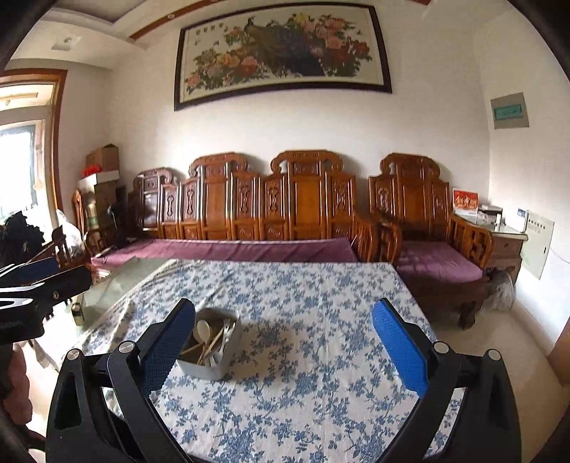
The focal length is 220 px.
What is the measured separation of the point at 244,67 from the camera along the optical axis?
133.0cm

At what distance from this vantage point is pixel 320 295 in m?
0.712

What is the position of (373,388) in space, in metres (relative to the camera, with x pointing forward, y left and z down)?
(0.353, -0.186, 0.306)

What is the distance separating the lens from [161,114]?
1549 mm

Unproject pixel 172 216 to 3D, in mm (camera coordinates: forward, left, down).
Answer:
(1722, 965, -206)

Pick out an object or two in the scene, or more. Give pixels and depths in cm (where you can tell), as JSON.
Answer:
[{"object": "spoon", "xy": [202, 329], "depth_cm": 50.5}, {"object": "tin", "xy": [210, 350], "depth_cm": 45.4}, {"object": "bare glass strip", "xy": [118, 285]}]

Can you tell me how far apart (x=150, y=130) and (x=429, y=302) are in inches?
100.12

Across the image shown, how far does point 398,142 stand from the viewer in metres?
1.377

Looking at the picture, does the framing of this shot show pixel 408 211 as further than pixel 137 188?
No

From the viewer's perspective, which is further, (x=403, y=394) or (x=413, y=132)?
(x=413, y=132)

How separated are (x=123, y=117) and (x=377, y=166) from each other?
2.515 m

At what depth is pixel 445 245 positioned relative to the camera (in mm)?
1278

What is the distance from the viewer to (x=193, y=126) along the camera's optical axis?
156.4 cm

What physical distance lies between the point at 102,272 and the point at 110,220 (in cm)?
56.8

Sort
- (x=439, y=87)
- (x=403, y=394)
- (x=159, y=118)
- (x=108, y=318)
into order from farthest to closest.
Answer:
(x=159, y=118)
(x=439, y=87)
(x=108, y=318)
(x=403, y=394)

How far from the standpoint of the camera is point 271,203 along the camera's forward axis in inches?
62.19

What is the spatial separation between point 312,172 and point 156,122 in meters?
1.523

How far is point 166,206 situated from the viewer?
5.670 ft
